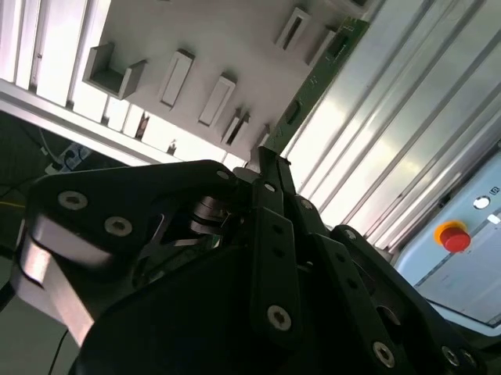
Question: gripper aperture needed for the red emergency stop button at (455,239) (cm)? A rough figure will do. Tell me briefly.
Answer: Approximately 3 centimeters.

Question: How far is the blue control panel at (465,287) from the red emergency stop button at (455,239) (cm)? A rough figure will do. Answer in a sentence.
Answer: That's roughly 12 centimeters.

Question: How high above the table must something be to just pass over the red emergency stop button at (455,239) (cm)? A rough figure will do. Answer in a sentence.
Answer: It reaches 6 centimeters.

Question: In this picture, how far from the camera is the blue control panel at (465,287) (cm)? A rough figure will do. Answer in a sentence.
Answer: I'd estimate 42 centimeters.

